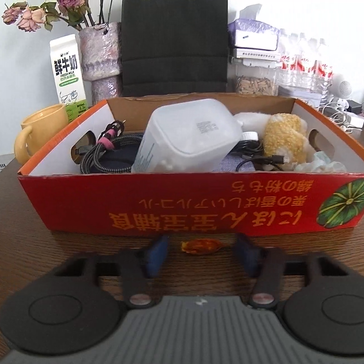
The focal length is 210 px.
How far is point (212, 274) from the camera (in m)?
0.145
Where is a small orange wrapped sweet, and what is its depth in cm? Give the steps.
Position in the image: (201, 247)
Edge pixels: (180, 248), (227, 244)
Span in pixels = √((227 − 180)² + (248 − 244)²) = 47 px
Real span ≈ 3.7 cm
Distance = focal length × real span / span in pixels = 210 × 3.7 / 47 = 16.5 cm
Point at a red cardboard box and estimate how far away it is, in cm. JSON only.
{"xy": [203, 201], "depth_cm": 14.1}
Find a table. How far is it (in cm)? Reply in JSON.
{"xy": [63, 247], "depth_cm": 15.8}
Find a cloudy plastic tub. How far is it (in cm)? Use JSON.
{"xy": [186, 137], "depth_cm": 11.9}
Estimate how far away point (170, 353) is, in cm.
3.8
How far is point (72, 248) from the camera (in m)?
0.158
